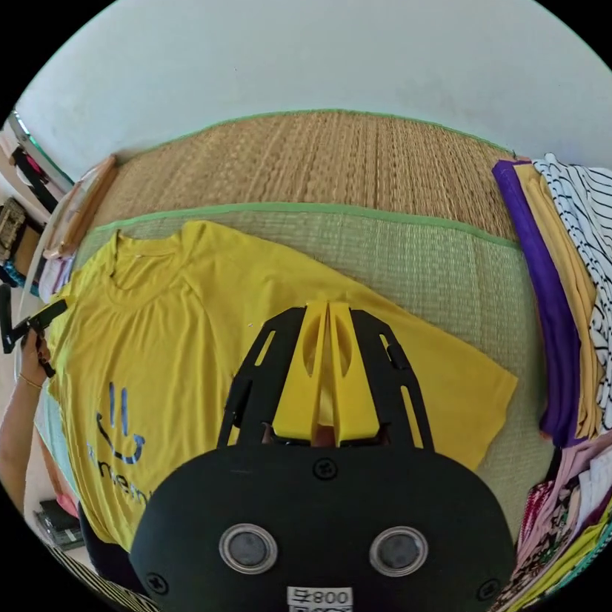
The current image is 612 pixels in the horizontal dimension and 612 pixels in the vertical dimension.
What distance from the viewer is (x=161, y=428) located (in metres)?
0.212

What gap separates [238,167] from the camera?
11.93 inches

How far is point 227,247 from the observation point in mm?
251

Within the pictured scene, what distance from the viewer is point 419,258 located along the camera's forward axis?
21.0 cm

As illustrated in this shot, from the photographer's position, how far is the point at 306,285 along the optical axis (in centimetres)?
22.2

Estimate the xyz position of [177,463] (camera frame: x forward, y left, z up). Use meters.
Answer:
(0.196, 0.174, -0.203)

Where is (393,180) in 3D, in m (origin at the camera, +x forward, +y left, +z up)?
(0.246, -0.121, 0.180)

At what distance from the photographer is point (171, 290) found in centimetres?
25.5

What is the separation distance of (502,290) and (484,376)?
110 millimetres

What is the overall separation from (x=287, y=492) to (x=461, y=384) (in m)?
0.208

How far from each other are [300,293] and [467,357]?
0.633 feet

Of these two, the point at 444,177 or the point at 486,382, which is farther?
the point at 444,177

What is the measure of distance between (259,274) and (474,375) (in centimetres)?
26.3

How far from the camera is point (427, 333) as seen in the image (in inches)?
7.32

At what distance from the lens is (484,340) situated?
0.561ft

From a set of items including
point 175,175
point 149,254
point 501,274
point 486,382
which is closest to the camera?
point 486,382

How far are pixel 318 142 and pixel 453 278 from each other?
0.991 ft

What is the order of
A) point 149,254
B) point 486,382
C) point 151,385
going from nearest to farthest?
point 486,382 < point 151,385 < point 149,254

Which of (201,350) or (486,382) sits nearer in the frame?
(486,382)

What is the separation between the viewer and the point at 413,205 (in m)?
0.231

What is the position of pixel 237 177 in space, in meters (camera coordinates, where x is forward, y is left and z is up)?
(0.297, 0.117, 0.211)

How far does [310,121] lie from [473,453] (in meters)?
0.576

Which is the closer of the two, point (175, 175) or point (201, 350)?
point (201, 350)
